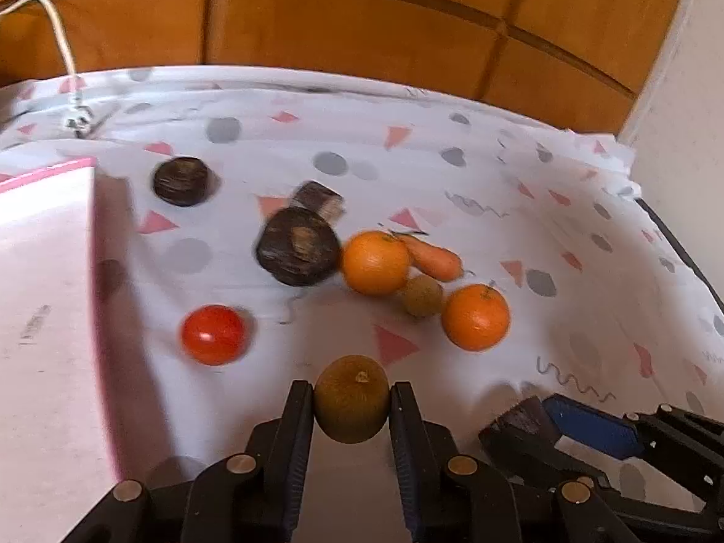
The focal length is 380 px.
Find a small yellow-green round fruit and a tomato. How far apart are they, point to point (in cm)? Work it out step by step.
Small yellow-green round fruit: pixel (350, 389), depth ~ 11.2 cm
Tomato: pixel (213, 333), depth ~ 15.9 cm
Difference across the image ~ 6.1 cm
Depth difference = 15.9 - 11.2 = 4.7 cm
Distance = sqrt(difference across the image**2 + depth difference**2) = sqrt(6.1**2 + 4.7**2) = 7.7 cm
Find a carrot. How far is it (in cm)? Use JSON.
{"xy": [436, 261], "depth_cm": 23.7}
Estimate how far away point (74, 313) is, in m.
0.16
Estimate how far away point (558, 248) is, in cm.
32.3
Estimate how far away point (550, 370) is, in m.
0.22
